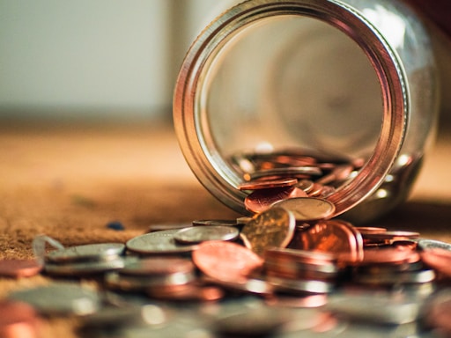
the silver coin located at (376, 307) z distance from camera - 213 mm.
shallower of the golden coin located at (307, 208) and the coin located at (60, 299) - The coin.
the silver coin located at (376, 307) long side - 22 mm.
